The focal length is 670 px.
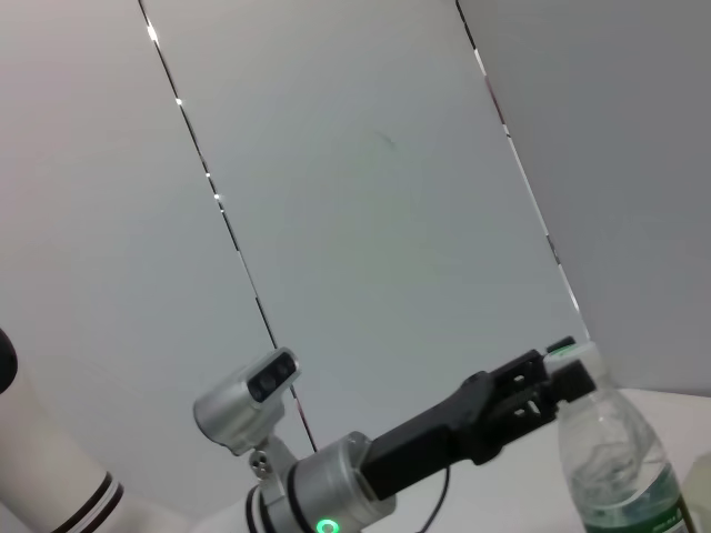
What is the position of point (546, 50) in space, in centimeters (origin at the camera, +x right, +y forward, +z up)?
(22.0, 81.7, 26.2)

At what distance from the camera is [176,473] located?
0.821m

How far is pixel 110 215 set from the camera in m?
0.820

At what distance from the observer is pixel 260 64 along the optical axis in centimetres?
87.5

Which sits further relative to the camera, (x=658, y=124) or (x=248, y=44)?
(x=248, y=44)

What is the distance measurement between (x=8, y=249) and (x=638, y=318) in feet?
2.501

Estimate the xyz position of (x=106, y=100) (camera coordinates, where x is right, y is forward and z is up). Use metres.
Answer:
(-0.313, 0.828, 0.205)

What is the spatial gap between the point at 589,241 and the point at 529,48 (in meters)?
0.256

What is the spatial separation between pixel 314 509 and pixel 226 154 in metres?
0.531

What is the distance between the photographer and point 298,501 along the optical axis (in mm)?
448

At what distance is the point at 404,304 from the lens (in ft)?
2.962

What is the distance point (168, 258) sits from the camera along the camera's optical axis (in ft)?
2.734

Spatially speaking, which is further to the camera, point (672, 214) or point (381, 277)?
point (381, 277)

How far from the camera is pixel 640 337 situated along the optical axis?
0.853 meters

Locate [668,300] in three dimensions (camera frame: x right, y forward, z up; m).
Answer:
(0.352, 0.783, -0.037)

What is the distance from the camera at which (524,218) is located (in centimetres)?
94.9

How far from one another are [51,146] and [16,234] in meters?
0.113

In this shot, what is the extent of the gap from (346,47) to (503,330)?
17.35 inches

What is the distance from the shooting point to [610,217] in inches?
32.29

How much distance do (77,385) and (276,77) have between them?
455 mm

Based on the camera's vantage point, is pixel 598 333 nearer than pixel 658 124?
No
